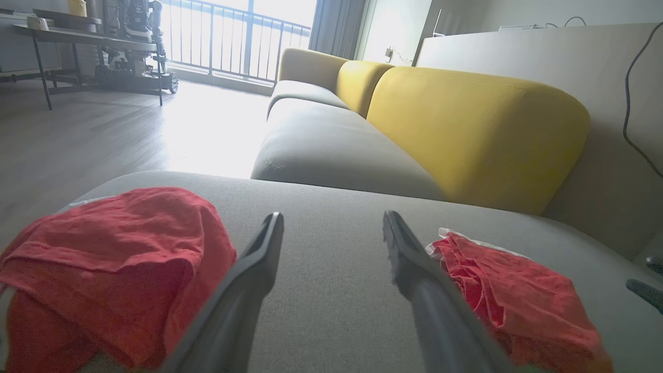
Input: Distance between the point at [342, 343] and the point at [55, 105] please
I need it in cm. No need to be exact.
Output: 242 centimetres.
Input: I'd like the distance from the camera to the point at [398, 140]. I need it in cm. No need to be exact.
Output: 119 centimetres.
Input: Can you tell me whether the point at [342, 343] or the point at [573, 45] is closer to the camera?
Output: The point at [342, 343].
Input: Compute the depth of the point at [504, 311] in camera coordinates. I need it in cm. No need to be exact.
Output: 22 centimetres.
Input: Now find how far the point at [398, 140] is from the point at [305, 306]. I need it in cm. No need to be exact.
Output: 107 centimetres.
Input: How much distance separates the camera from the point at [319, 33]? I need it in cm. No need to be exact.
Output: 332 centimetres.
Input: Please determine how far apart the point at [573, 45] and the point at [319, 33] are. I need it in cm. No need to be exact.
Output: 320 centimetres.
